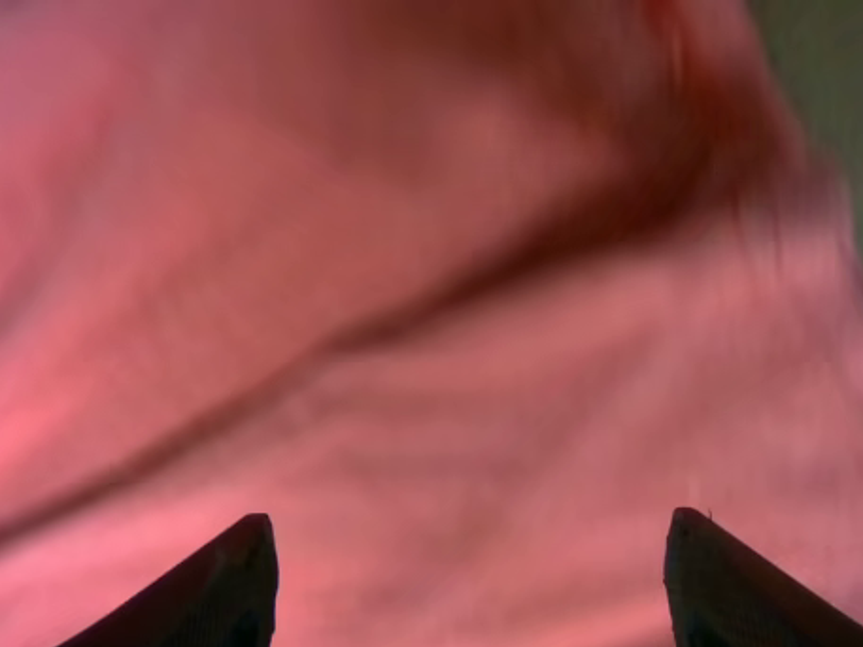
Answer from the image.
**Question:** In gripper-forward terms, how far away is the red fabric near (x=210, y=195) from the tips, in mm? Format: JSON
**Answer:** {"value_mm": 86}

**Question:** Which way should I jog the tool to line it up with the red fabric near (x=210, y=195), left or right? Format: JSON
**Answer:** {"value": "left"}

